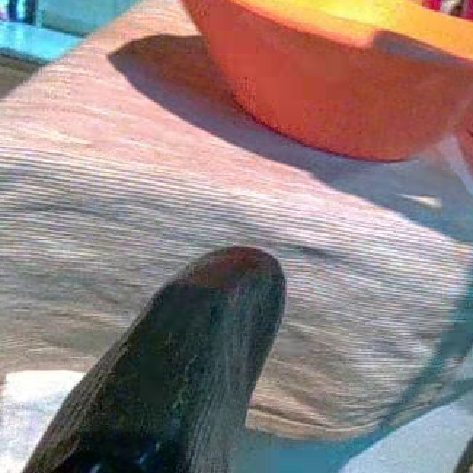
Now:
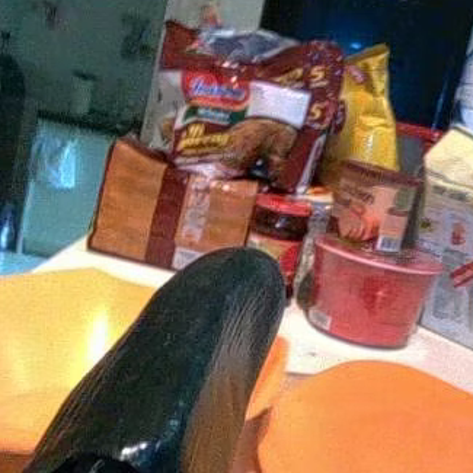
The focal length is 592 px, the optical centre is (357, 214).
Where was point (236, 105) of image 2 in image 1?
out of view
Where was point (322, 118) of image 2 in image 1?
out of view
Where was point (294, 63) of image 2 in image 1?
out of view
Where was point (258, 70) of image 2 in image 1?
out of view
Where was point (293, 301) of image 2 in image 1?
hidden
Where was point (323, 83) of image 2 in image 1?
out of view
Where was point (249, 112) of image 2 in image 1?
out of view
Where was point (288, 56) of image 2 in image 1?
out of view
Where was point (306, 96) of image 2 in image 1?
out of view
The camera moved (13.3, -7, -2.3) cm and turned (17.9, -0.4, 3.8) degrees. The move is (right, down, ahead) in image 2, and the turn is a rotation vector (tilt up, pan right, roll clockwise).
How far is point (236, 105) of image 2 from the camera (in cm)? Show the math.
In image 1: out of view, so can't triangulate
Depth ~ 59.2 cm
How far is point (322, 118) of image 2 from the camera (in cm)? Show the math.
In image 1: out of view, so can't triangulate
Depth ~ 61.2 cm
